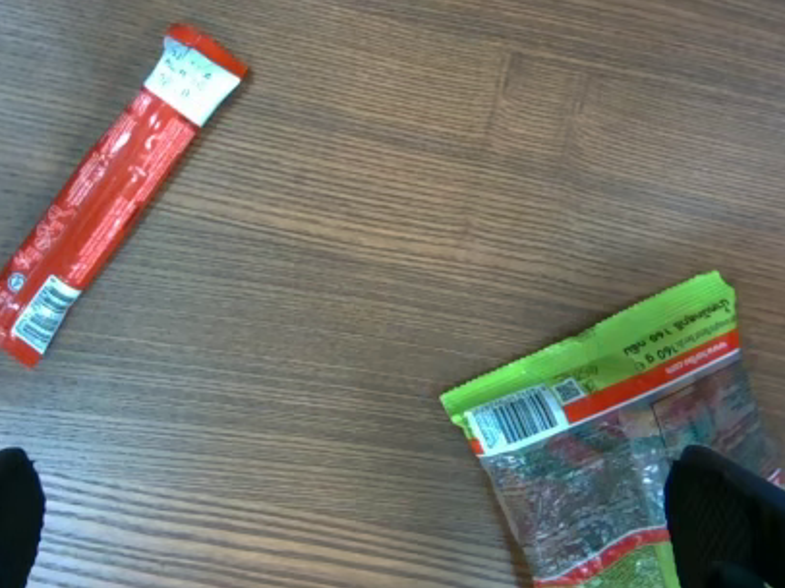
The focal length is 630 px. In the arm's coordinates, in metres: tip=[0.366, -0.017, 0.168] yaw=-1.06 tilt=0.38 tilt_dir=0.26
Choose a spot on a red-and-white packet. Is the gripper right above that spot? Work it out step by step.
Red-and-white packet: pixel (18, 310)
Where the gripper would land: (314, 302)
Error right in the picture ≈ -0.120 m
Error up in the picture ≈ -0.001 m
Picture right, in the arm's axes = (cos(yaw), sin(yaw)) = (cos(-1.06), sin(-1.06)) = (0.489, -0.872)
Picture up, in the arm's axes = (-sin(yaw), cos(yaw)) = (0.872, 0.489)
Move = error right × picture right + error up × picture up = -0.120 × (0.489, -0.872) + (-0.001) × (0.872, 0.489) = (-0.060, 0.104) m
Target = tip + move = (0.366, -0.017) + (-0.060, 0.104) = (0.306, 0.087) m
Length of the move = √((-0.060)² + 0.104²) = 0.120 m
Lined up (within 0.02 m)? 0.120 ≥ 0.02, so no
